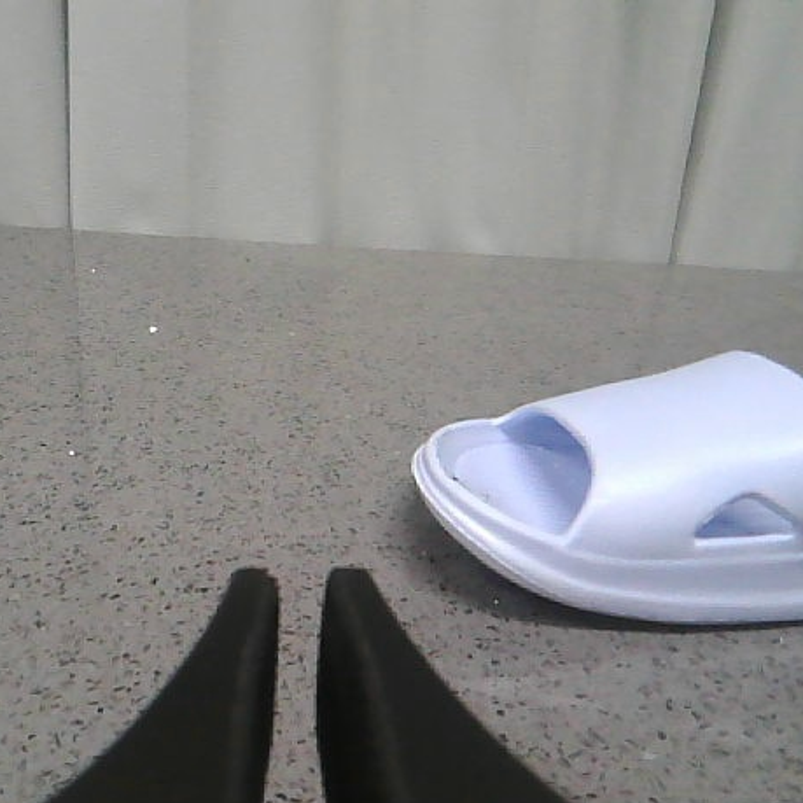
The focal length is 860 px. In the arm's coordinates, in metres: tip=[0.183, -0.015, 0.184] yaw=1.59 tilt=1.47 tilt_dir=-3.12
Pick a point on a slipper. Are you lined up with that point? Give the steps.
Slipper: at (653, 501)
Where the gripper would land if lowered straight down: below the picture
Offset right in the picture: about 0.105 m
Offset up in the picture: about 0.118 m
Picture right, in the arm's axes = (cos(yaw), sin(yaw)) = (cos(1.59), sin(1.59)) = (-0.019, 1.000)
Picture up, in the arm's axes = (-sin(yaw), cos(yaw)) = (-1.000, -0.019)
Move = offset right * picture right + offset up * picture up = 0.105 * (-0.019, 1.000) + 0.118 * (-1.000, -0.019) = (-0.120, 0.103) m
New position = tip + move = (0.183, -0.015) + (-0.120, 0.103) = (0.063, 0.088) m
Distance to move = sqrt((-0.120)^2 + 0.103^2) = 0.158 m
Lined up (within 0.02 m)? 0.158 >= 0.02, so no
